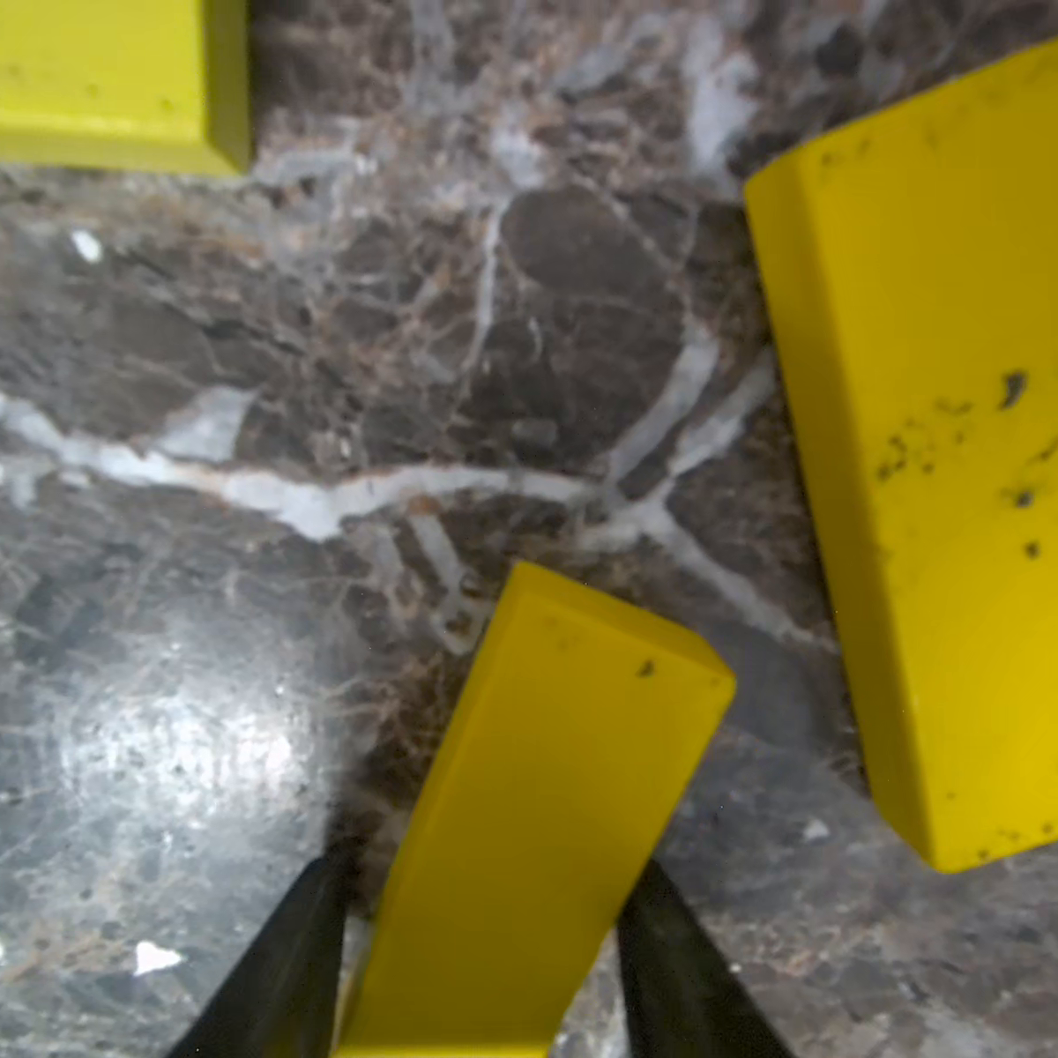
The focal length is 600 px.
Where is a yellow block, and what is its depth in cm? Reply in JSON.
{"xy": [927, 229], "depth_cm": 6.4}
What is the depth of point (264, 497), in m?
0.083
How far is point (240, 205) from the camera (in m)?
0.074
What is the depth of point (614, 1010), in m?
0.105
